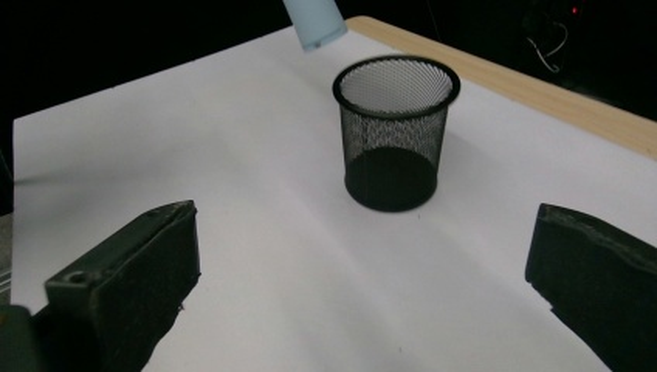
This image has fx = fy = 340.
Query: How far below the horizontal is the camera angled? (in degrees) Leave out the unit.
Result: 45
